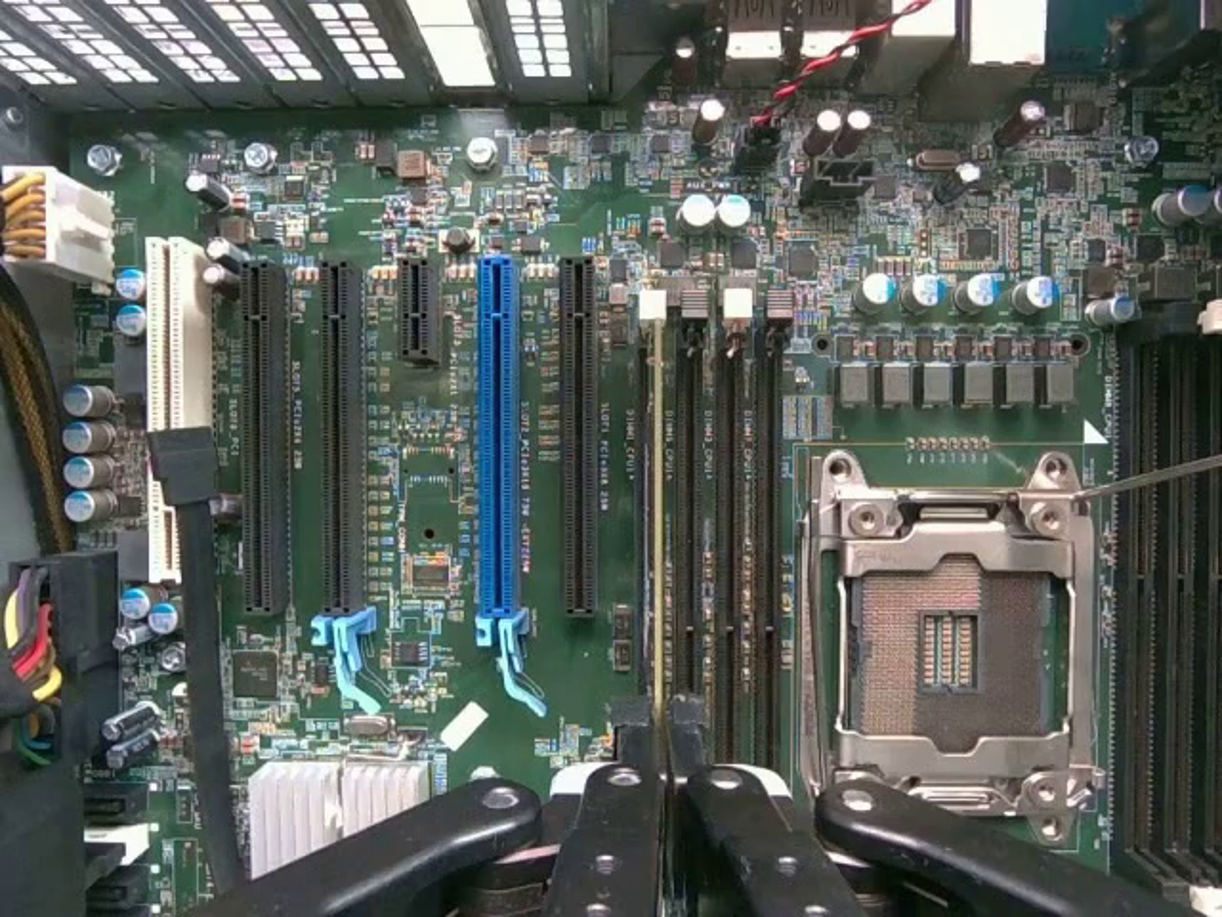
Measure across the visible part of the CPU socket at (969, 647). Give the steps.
True size: about 7.7 cm
Endpoints: (804, 647), (1095, 647)
Apparent size = 1095 - 804 = 291 px
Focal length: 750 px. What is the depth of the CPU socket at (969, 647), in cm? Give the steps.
Distance from the camera = focal length * true size / apparent size = 750 * 7.7 / 291 = 19.8 cm
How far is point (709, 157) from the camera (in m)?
0.195
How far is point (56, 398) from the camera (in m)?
0.191
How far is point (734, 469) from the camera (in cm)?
19.3
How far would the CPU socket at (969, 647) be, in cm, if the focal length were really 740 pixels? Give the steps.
Distance from the camera = focal length * true size / apparent size = 740 * 7.7 / 291 = 19.6 cm
